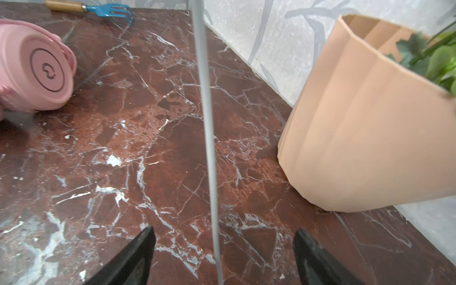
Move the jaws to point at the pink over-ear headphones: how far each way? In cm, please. Left by 23.5 centimeters, up by 8.1 centimeters.
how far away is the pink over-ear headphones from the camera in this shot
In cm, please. Roughly 20.8 centimeters.
